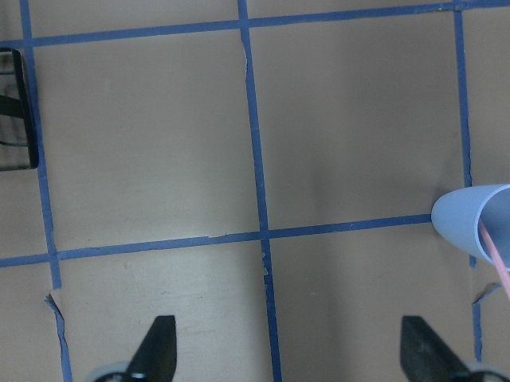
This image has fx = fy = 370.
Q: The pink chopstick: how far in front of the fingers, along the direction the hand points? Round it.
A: 20 centimetres
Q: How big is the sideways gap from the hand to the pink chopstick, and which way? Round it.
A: 22 centimetres to the right
